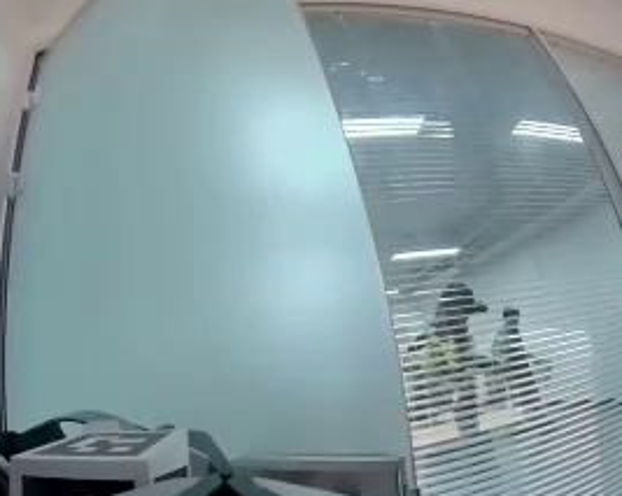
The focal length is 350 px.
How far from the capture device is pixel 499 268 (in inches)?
35.90

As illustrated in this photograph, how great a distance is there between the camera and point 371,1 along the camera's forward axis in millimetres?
1242

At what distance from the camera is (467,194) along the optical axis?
38.47 inches

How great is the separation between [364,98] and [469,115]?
337 mm

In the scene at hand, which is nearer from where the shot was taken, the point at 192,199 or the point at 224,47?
the point at 192,199

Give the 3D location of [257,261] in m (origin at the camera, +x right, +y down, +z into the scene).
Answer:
(-0.130, 0.033, 0.856)

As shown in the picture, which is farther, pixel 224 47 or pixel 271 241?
pixel 224 47

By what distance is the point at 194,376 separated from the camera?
2.394ft

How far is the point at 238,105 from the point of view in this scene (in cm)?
103.1

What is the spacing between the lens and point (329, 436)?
0.72 m

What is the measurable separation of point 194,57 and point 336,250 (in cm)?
81.2

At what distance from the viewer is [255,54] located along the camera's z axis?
111.0 centimetres

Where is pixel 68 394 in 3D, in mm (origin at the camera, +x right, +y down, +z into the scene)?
(-570, 342, 657)

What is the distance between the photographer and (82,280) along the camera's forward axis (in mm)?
768

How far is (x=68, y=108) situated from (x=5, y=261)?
1.838 feet

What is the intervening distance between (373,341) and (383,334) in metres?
0.03

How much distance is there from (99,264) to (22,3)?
1.18m

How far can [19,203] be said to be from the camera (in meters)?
0.82

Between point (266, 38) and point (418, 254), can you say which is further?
point (266, 38)

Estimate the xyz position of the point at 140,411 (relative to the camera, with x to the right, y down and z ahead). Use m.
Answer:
(-0.379, 0.370, 0.678)

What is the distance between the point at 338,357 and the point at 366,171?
1.602 ft
